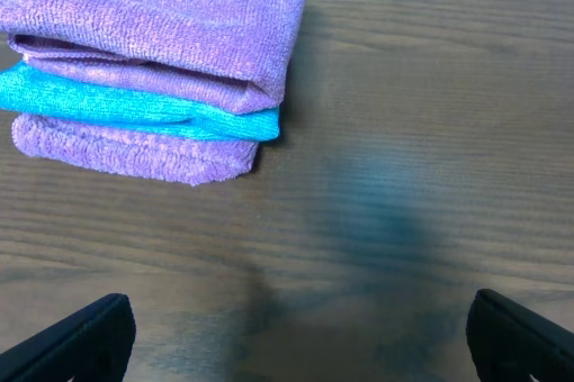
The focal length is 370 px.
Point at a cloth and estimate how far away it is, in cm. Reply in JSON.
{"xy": [187, 38], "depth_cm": 16.1}
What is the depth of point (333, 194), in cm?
21.6
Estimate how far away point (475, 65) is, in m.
0.27
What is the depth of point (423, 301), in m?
0.18
